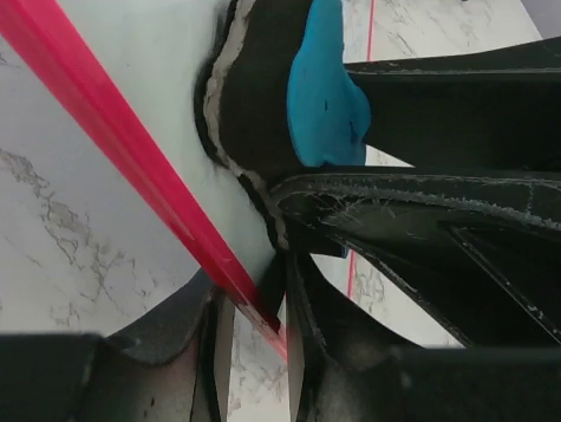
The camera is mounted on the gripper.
Prompt: Is the spot at pixel [31, 195] out past 10cm from the camera?
Response: yes

Prompt: Roughly how far is the spot at pixel [223, 75] from the spot at pixel [31, 195] in the actual scene (centimetres)?
Response: 17.6cm

Prompt: Work out how far the spot at pixel [26, 319] is from the camera's viewpoint. I need it in centimetres.
Response: 20.4cm

Prompt: Say how far the spot at pixel [26, 319] is from the spot at pixel [333, 242]. I need it in centimetres.
Response: 16.4cm

Prompt: Estimate the camera's range to the spot at pixel [99, 4]. I need it in centimetres.
Response: 6.3cm

Prompt: What's the depth to the spot at pixel [141, 95] (centimetres)?
Response: 7.3cm

Prompt: Tell me how far into the scene the spot at pixel [21, 118] sits, measured from the camera. I need it in centimetres.
Response: 23.0cm

Prompt: Quick one: the spot at pixel [333, 242] or the spot at pixel [223, 75], which is farther out from the camera?
Response: the spot at pixel [333, 242]

